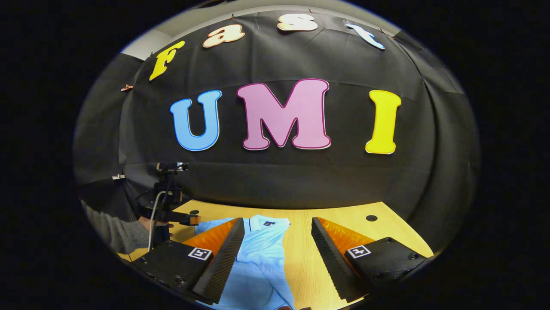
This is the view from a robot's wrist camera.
the point at (233, 156) z distance from camera ... 55.8 centimeters
the point at (344, 146) camera depth ... 48.0 centimeters
the point at (171, 159) rearward offset from the point at (300, 83) ... 16.8 centimeters
estimated depth of the point at (340, 252) ... 6.8 centimeters
farther-by the point at (349, 75) vs the point at (306, 258) ... 9.5 centimeters
